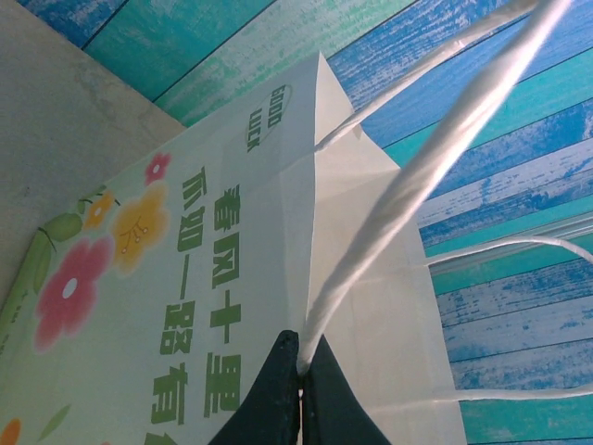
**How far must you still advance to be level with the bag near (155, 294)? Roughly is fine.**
roughly 5 cm

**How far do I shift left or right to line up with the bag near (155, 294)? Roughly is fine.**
left: 6 cm

